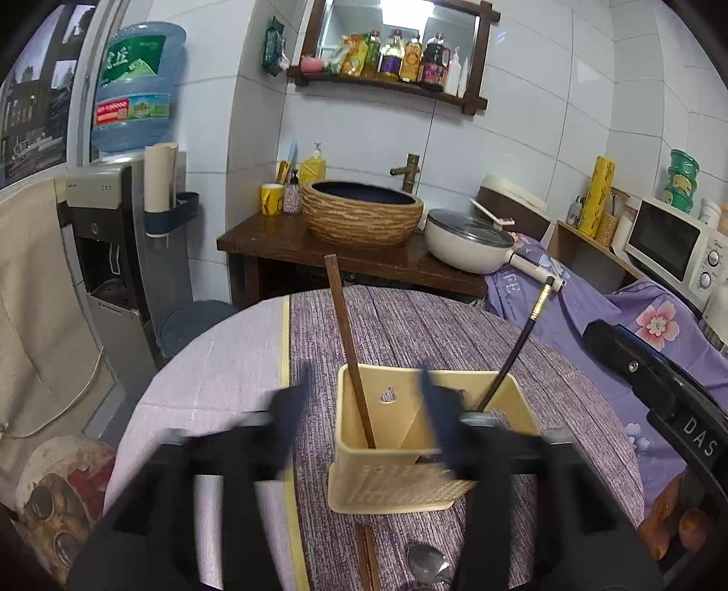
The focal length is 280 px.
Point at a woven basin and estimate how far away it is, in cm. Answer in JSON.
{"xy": [352, 214], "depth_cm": 71.4}
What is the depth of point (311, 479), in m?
0.245
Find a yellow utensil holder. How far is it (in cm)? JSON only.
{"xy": [395, 477], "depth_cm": 15.9}
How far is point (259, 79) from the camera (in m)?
0.664
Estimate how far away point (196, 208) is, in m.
0.686
